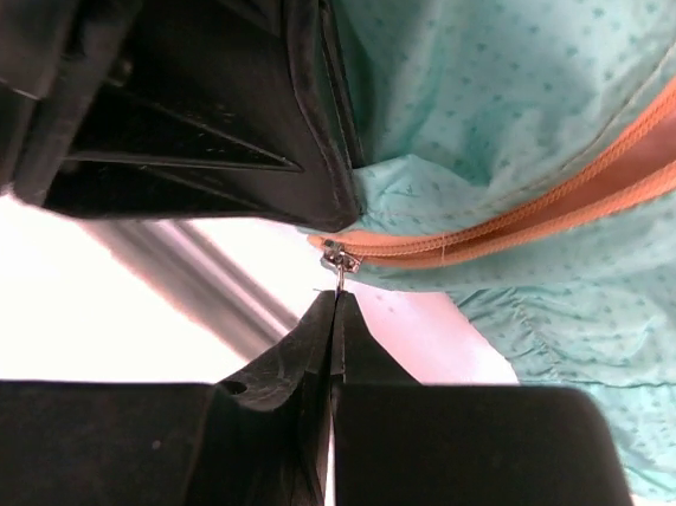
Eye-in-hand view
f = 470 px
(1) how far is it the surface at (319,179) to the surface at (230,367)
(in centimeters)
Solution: ~12.1 centimeters
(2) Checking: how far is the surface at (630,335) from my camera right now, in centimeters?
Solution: Roughly 14.6 centimeters from the viewpoint.
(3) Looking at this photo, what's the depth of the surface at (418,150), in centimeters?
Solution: Its depth is about 13.2 centimeters.
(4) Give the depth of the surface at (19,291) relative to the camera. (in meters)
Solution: Somewhere near 0.195 meters.
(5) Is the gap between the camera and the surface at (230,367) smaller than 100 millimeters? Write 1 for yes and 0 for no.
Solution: 0
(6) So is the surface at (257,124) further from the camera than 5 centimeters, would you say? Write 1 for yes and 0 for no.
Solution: 1
